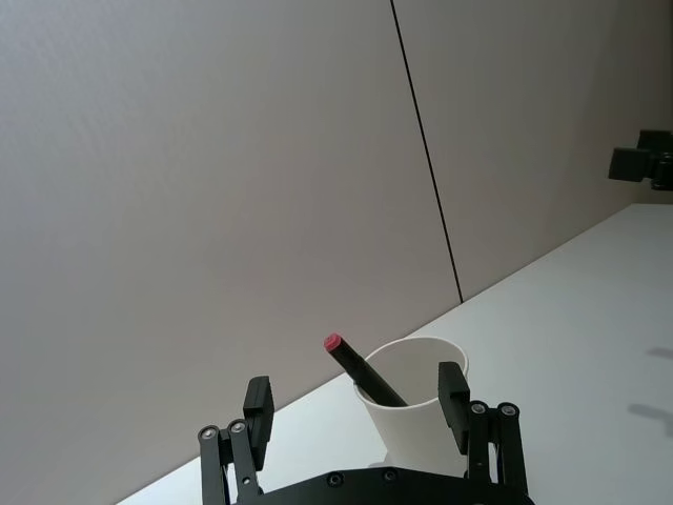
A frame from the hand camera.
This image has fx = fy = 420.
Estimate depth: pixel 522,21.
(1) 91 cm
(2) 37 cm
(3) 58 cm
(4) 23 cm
(3) 58 cm
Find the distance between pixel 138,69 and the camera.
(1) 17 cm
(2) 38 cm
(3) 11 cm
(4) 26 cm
(2) 38 cm
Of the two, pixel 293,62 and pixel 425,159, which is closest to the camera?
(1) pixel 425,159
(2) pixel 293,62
(2) pixel 293,62
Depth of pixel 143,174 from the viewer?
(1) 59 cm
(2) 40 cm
(2) 40 cm
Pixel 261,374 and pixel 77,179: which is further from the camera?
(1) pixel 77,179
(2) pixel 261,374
(2) pixel 261,374
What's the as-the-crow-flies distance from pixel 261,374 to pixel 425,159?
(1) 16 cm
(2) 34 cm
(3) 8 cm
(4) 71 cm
(2) 34 cm
